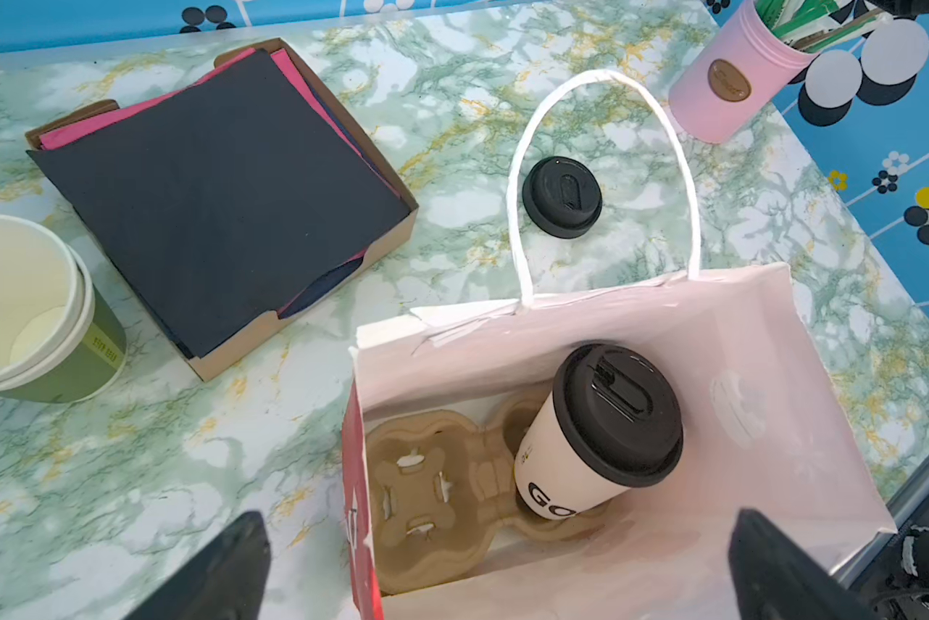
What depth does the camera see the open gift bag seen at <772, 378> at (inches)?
10.8 in or so.

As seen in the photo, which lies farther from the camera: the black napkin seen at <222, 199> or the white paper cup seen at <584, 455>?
It would be the black napkin.

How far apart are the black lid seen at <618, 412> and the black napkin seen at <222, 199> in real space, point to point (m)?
Approximately 0.309 m.

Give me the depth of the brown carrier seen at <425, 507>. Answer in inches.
13.2 in from the camera.

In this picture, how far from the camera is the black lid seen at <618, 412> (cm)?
Approximately 26.5 cm.

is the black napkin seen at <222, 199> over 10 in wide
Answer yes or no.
No

